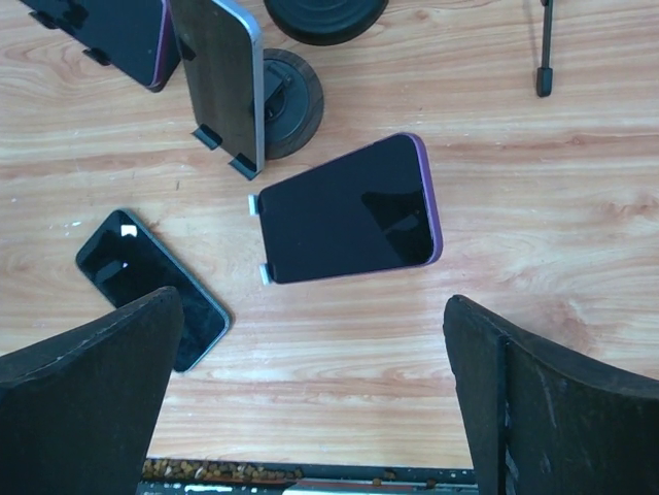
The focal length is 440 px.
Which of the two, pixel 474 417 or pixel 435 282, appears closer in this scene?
pixel 474 417

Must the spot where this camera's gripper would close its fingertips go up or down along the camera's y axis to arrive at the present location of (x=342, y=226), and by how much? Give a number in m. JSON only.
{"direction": "up", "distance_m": 0.030}

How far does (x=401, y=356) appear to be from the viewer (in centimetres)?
36.0

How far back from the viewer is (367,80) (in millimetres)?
366

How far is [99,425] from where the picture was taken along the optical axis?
0.318 feet

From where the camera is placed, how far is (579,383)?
72 mm

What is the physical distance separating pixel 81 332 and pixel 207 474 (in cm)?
34.4

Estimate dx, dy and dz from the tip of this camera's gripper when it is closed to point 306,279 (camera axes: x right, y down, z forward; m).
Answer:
(-0.009, 0.004, 0.147)

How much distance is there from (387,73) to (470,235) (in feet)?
0.489

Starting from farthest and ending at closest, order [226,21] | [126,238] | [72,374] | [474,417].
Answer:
[126,238] > [226,21] > [474,417] > [72,374]

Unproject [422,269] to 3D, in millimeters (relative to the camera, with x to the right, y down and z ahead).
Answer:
(75, 18, 358)

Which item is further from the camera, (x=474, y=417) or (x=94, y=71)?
(x=94, y=71)

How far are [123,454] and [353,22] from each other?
34.6cm

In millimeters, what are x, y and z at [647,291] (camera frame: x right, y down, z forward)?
(242, 33, 334)

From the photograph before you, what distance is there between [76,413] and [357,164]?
0.194 metres

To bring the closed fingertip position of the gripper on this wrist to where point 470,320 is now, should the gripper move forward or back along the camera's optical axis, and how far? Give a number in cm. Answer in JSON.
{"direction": "back", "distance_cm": 2.9}

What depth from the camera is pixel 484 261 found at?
35.1 cm

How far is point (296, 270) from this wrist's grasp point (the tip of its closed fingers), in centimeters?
15.4

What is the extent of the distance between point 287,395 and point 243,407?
0.041 m

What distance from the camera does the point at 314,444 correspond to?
0.369m

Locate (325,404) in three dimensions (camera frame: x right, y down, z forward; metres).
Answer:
(-0.003, 0.131, 0.368)

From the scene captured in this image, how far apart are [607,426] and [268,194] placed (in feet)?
0.896

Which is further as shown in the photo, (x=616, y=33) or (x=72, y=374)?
(x=616, y=33)

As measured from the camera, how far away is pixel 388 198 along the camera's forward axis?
0.781 ft

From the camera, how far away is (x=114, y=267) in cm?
38.9

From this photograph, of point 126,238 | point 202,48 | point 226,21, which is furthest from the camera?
point 126,238

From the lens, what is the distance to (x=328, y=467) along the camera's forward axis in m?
0.370
